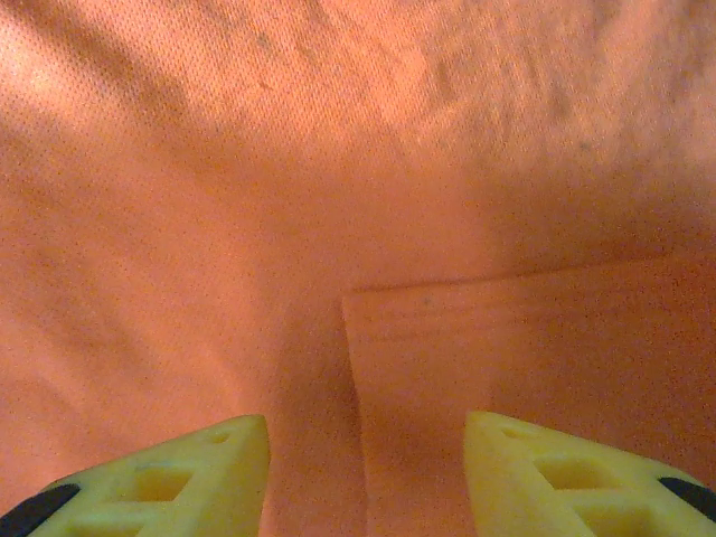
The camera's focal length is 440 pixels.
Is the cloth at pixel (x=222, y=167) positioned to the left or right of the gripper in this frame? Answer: left
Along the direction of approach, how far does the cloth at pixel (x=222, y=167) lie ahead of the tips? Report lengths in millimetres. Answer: about 60 millimetres
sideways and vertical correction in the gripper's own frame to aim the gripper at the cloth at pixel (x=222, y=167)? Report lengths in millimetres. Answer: left by 42 millimetres / up by 44 millimetres
